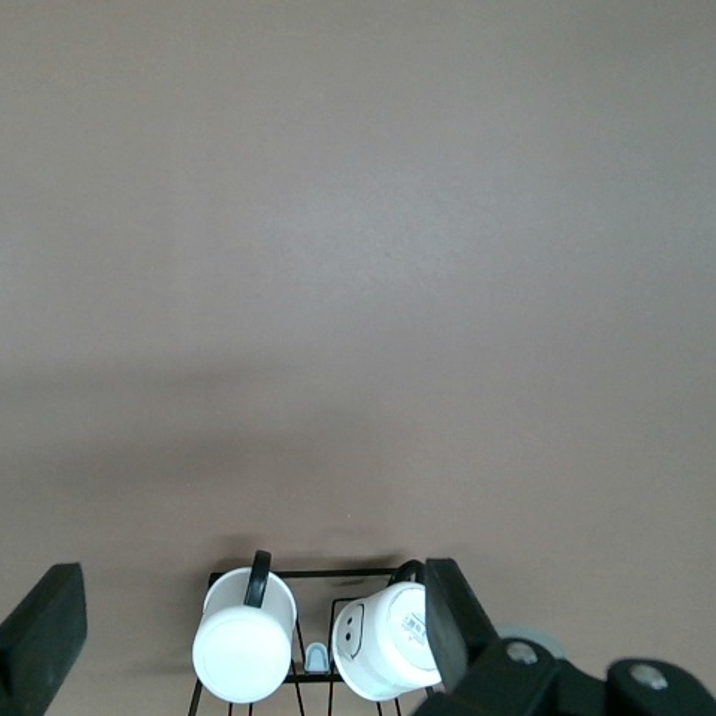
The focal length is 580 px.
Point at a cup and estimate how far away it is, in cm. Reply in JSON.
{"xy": [242, 640], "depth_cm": 50.4}
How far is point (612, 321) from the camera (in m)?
0.610
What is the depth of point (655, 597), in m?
0.653
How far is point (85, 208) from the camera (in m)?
0.595
